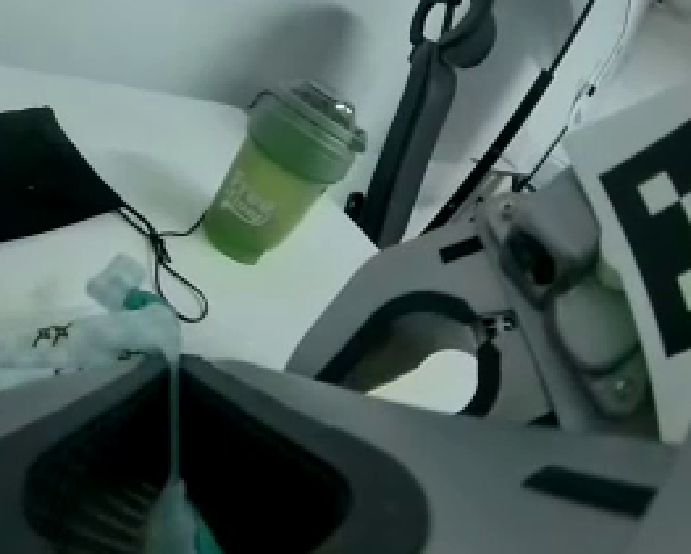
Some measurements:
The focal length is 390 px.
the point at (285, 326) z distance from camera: 31.9 centimeters.
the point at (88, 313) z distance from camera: 20.4 centimeters.
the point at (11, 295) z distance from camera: 17.3 centimeters.
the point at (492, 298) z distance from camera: 14.9 centimeters.
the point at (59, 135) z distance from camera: 25.8 centimeters.
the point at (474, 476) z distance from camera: 6.6 centimeters.
